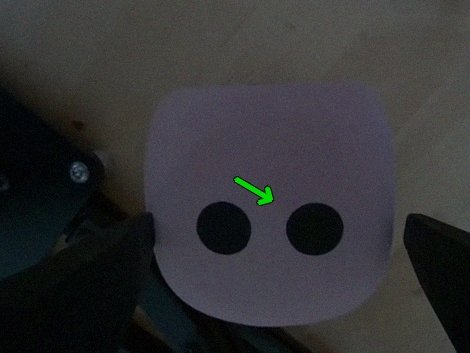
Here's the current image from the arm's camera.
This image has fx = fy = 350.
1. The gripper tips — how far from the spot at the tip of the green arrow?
0.4 inches.
